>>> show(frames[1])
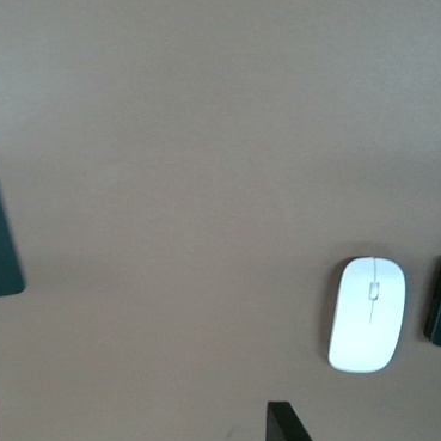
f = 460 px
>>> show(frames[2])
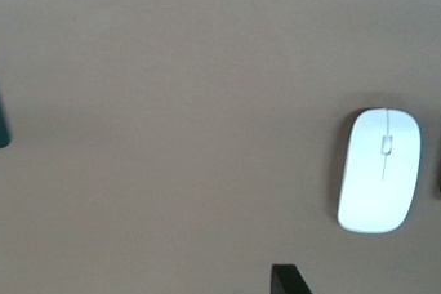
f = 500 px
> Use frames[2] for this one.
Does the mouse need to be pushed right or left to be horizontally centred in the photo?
left
